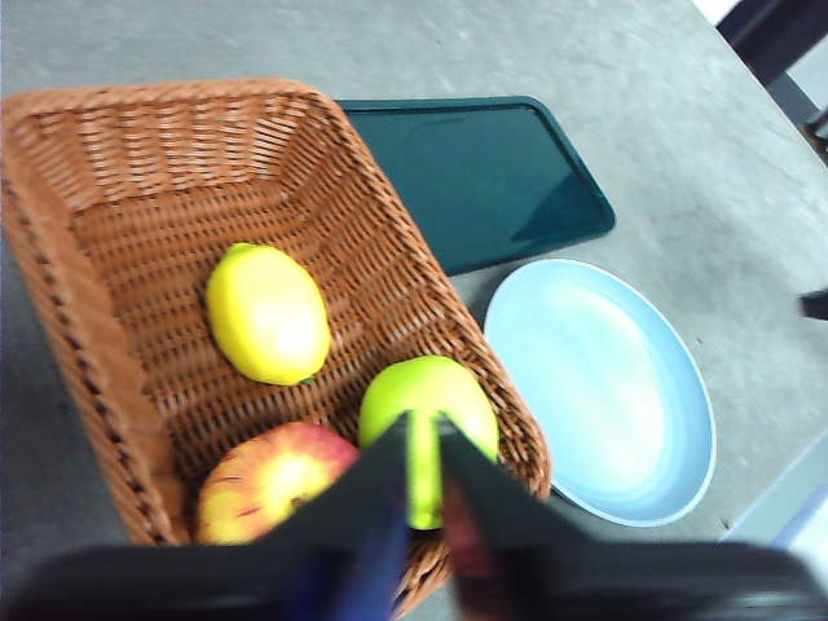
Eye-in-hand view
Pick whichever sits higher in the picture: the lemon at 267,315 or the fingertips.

The lemon at 267,315 is higher in the picture.

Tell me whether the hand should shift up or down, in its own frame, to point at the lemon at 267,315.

To aim directly at the lemon at 267,315, the end effector must shift, in its own frame, down.

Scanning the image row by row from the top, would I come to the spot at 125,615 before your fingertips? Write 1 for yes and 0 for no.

0.

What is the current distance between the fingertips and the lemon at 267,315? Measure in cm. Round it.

The lemon at 267,315 is located 17 centimetres from the end effector's fingertips.

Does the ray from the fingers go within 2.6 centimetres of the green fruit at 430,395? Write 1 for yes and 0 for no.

0

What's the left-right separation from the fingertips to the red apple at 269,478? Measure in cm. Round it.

Lining my fingers up with the red apple at 269,478 takes a sideways move of 6 centimetres to the left.

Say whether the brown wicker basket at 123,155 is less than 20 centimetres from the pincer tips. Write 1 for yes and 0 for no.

0

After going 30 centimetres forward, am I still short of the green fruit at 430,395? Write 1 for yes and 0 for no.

0

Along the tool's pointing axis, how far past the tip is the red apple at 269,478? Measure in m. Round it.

Counting only the direction the gripper points, the red apple at 269,478 is ahead of the jaw tips by 0.08 metres.

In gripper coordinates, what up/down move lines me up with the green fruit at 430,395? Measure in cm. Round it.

For the arm to point straight at the green fruit at 430,395, its up/down shift in the gripper frame is 6 centimetres down.

